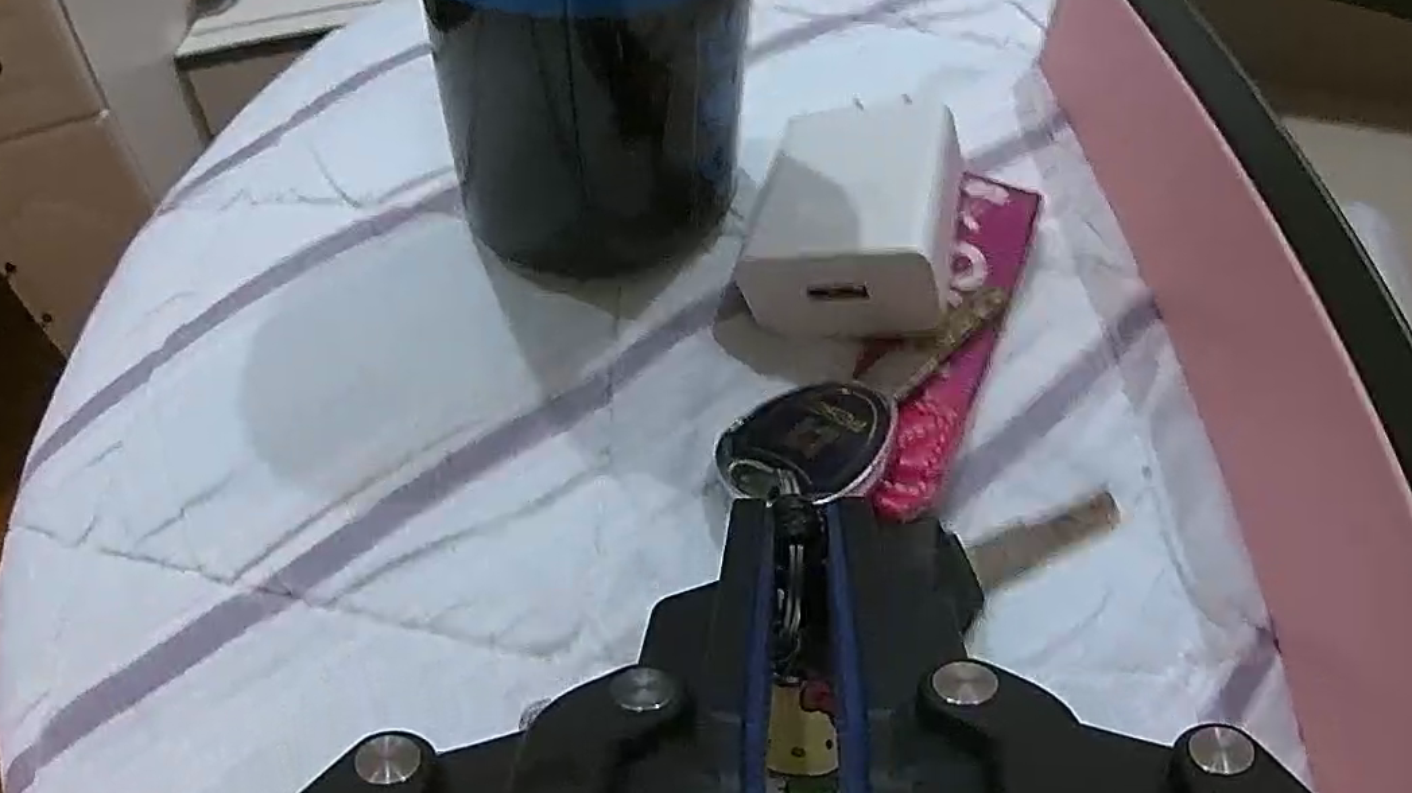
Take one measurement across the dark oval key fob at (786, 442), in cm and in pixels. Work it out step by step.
True span ≈ 3.0 cm
Endpoints: (718, 442), (892, 442)
Apparent span = 892 − 718 = 174 px
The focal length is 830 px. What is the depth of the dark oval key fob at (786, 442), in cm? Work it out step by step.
Depth = focal length × true span / apparent span = 830 × 3.0 / 174 = 14.3 cm
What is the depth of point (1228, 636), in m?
0.137
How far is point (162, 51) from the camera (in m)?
0.682
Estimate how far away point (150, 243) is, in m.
0.172
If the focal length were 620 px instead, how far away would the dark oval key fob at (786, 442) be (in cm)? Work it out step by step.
Depth = focal length × true span / apparent span = 620 × 3.0 / 174 = 10.7 cm
